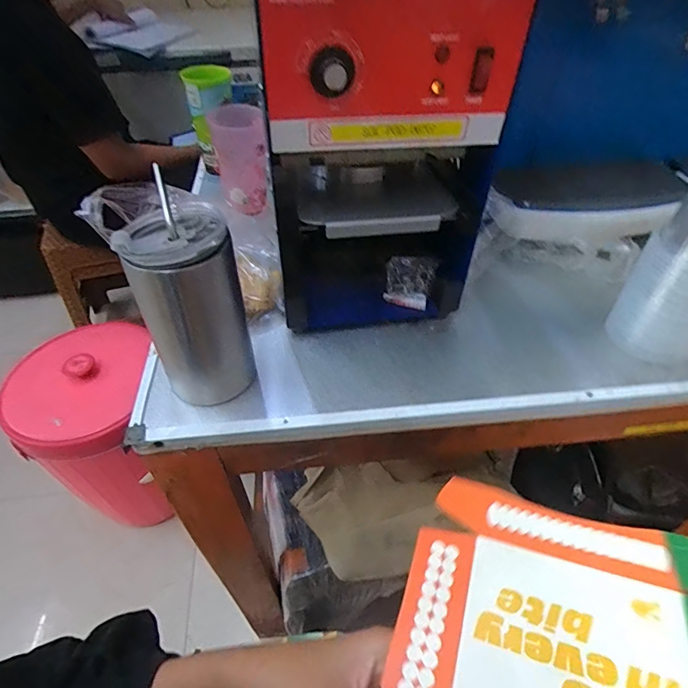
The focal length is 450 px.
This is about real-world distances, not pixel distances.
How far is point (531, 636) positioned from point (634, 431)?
0.349m

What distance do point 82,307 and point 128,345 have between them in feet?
3.759

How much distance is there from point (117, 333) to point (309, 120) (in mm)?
886

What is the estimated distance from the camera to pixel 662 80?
559 millimetres

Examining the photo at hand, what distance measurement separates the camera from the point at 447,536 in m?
0.284

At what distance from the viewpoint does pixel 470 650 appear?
23.6 cm

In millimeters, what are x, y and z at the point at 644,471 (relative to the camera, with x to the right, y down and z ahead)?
(705, 299, 1046)

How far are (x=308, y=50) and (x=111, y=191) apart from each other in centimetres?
28.6

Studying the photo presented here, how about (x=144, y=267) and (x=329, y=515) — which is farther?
(x=329, y=515)

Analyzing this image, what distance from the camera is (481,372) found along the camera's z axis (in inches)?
19.19

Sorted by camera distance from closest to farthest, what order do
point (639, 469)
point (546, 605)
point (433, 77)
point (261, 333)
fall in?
point (546, 605), point (433, 77), point (261, 333), point (639, 469)

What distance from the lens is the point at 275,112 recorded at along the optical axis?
33.4 centimetres

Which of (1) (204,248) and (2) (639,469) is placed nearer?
(1) (204,248)

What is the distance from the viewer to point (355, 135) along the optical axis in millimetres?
360

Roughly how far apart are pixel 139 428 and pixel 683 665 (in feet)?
1.365

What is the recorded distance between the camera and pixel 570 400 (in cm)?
44.1

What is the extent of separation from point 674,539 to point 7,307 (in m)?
2.640

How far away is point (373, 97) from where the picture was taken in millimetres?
338

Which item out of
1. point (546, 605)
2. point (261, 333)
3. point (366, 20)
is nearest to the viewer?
point (546, 605)

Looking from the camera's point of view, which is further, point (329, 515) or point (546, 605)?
point (329, 515)

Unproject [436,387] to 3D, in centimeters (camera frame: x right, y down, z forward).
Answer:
(9.7, 4.5, 46.7)

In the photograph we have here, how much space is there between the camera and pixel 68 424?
2.953ft

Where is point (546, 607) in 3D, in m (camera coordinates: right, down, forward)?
(0.112, 0.145, 0.247)
